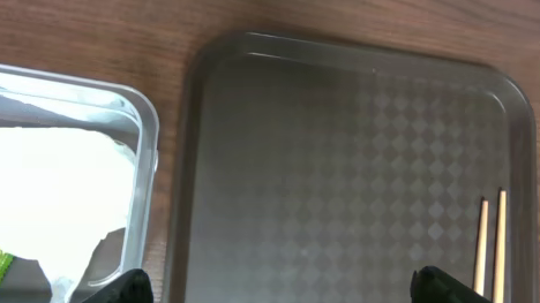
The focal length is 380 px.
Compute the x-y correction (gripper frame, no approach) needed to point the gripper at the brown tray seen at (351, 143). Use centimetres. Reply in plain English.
The in-plane displacement from the gripper axis to the brown tray seen at (351, 143) amounts to 5.5 cm right and 5.1 cm down.
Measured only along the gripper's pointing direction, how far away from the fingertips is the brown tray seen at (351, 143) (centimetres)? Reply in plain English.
In the gripper's forward direction, the gap from the tips to the brown tray seen at (351, 143) measures 20.2 cm.
